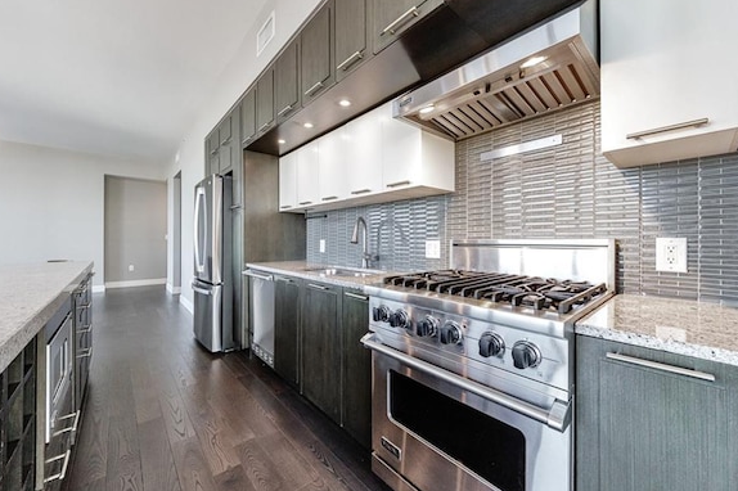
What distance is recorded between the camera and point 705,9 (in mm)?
895

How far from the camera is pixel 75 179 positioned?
6.86m

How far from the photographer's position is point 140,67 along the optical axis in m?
3.79

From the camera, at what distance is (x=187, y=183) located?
5615 millimetres

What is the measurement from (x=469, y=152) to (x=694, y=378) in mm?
1436

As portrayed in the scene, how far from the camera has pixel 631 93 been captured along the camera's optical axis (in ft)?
3.37

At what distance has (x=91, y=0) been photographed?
2735 mm

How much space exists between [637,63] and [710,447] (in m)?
1.08

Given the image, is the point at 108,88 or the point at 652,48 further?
the point at 108,88

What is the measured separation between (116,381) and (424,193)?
2768 millimetres

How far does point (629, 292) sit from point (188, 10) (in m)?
3.81

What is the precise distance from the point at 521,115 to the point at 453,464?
1534mm

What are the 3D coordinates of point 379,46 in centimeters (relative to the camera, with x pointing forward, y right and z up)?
(148, 5, 91)

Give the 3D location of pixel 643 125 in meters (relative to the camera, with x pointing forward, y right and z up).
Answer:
(1.01, 0.87, 0.38)

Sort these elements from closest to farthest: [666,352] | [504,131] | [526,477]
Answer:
[666,352] → [526,477] → [504,131]

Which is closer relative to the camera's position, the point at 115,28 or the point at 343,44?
the point at 343,44

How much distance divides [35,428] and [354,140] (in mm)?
1968

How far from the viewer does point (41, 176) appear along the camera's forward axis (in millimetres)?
6561

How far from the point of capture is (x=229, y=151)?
134 inches

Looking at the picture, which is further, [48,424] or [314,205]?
[314,205]

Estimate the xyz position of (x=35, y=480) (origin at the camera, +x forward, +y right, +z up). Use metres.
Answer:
(1.05, -1.03, -0.73)

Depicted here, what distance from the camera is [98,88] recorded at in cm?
423

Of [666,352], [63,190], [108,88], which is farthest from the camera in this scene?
[63,190]
